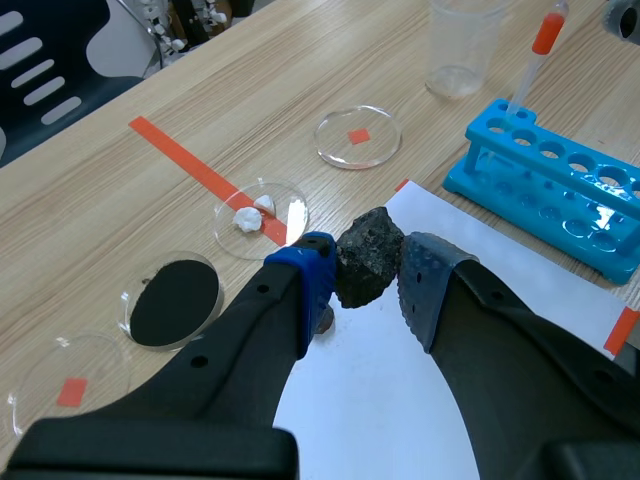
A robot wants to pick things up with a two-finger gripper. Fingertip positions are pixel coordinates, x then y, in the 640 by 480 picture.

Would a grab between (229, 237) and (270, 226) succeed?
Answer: Yes

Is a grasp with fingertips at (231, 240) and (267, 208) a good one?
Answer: No

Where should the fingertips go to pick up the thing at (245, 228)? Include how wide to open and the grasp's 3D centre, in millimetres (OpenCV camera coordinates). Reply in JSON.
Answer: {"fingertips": [[224, 213], [274, 235]], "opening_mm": 56, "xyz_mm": [-67, -21, 354]}

